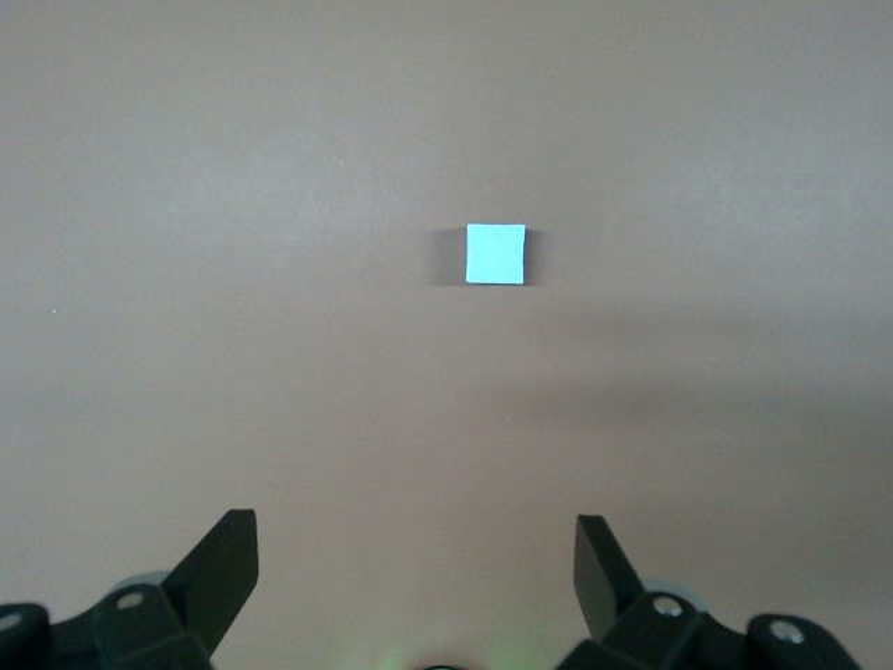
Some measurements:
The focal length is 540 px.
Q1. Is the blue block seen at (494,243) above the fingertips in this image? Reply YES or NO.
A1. YES

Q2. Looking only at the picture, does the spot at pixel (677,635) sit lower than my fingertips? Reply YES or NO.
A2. YES

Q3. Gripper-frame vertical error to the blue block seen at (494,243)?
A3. 12.7 centimeters up

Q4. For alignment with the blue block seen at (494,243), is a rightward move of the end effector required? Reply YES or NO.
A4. YES

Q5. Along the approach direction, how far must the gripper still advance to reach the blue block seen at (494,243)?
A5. 39.7 centimeters

